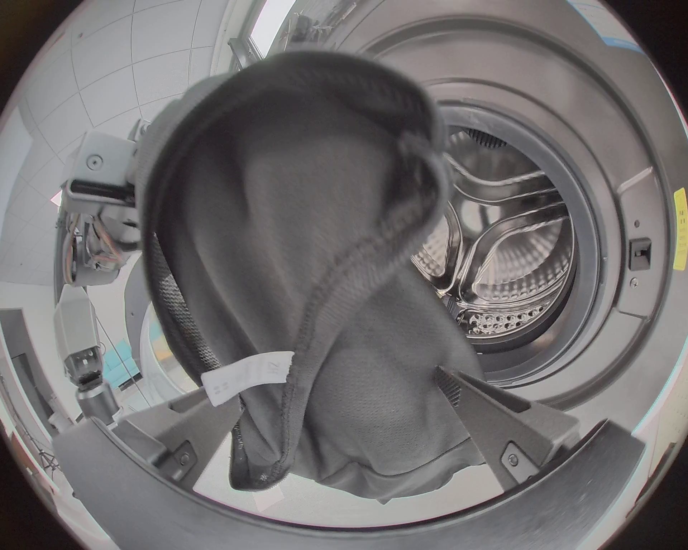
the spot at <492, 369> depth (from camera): 17.2 cm.
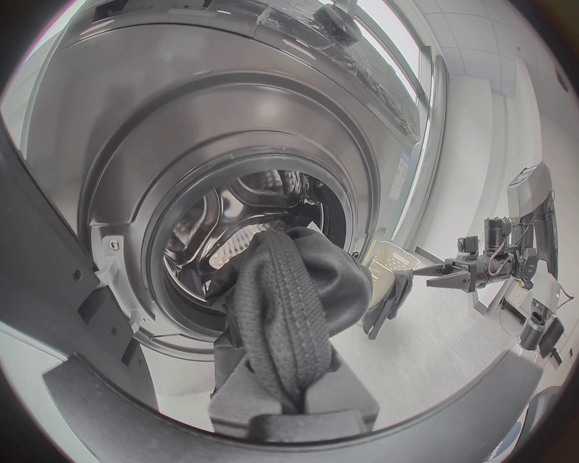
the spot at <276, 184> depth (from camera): 48.9 cm.
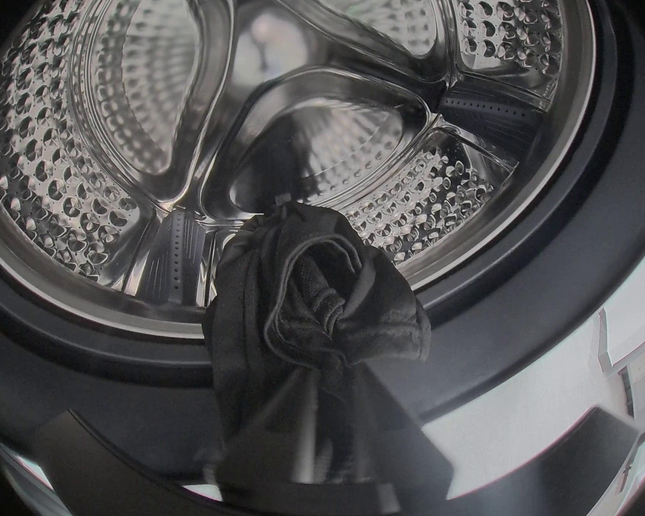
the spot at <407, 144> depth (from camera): 27.4 cm.
